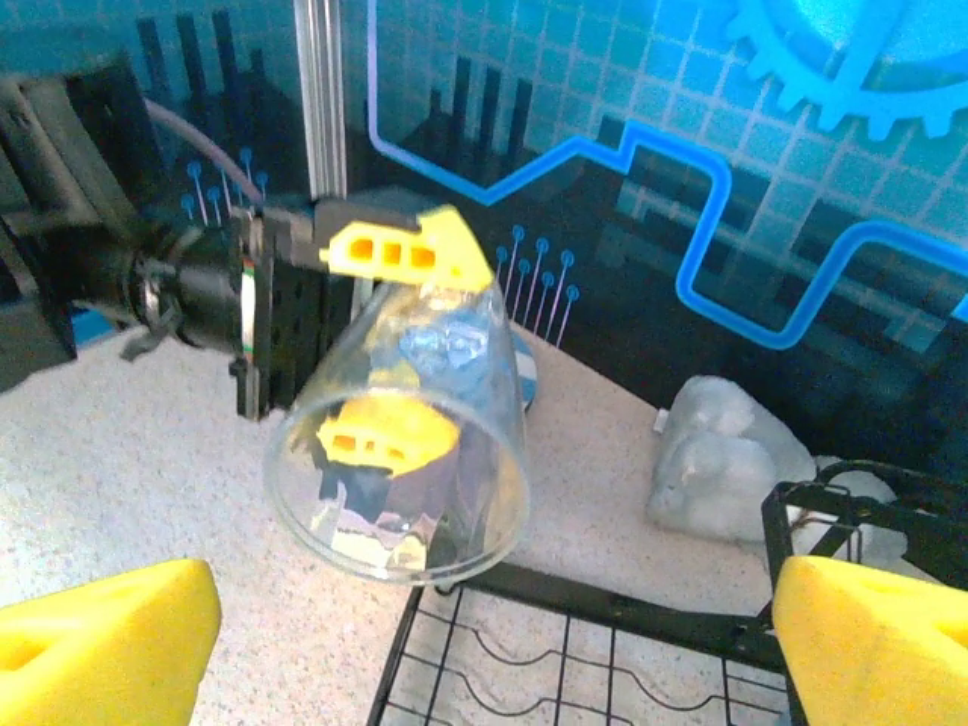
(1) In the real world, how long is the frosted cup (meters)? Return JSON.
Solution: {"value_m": 0.111}
